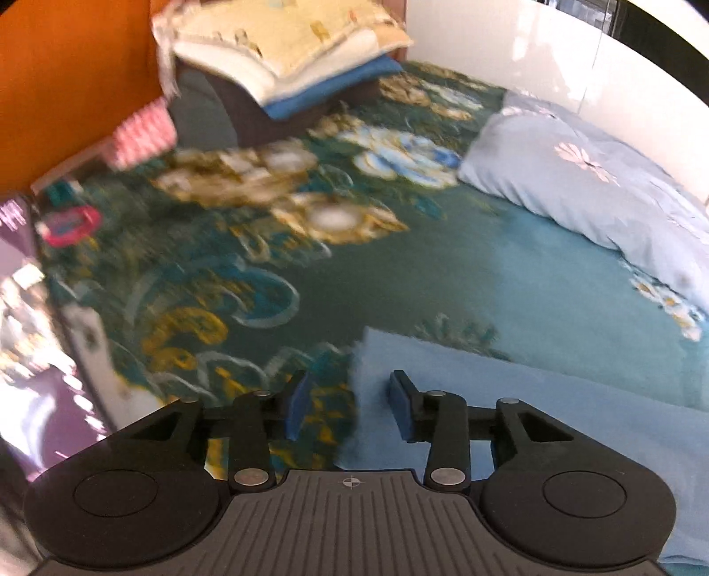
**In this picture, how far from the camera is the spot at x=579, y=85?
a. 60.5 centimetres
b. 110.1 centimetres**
b. 110.1 centimetres

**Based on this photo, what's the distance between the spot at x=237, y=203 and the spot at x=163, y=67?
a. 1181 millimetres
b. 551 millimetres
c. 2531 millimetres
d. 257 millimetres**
d. 257 millimetres

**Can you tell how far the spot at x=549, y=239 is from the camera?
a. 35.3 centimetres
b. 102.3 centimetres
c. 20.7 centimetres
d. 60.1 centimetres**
a. 35.3 centimetres

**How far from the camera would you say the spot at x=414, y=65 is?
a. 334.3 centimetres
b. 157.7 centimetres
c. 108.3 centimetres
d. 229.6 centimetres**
c. 108.3 centimetres

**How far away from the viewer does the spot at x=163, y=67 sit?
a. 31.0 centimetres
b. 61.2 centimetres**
a. 31.0 centimetres

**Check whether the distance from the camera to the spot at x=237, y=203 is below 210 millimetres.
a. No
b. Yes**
a. No

